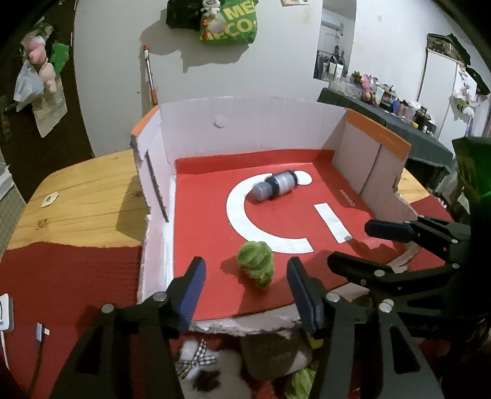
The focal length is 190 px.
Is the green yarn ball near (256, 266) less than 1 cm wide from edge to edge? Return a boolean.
False
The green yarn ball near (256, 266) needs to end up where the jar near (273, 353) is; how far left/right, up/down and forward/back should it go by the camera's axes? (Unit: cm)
Right: 1.0 cm, down: 5.3 cm and back: 3.4 cm
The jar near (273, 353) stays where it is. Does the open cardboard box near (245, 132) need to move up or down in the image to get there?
Down
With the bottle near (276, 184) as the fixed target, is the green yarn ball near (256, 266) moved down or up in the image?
Up
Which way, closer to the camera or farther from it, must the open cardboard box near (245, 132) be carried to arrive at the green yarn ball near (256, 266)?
Closer
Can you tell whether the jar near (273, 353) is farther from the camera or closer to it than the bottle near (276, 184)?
Closer
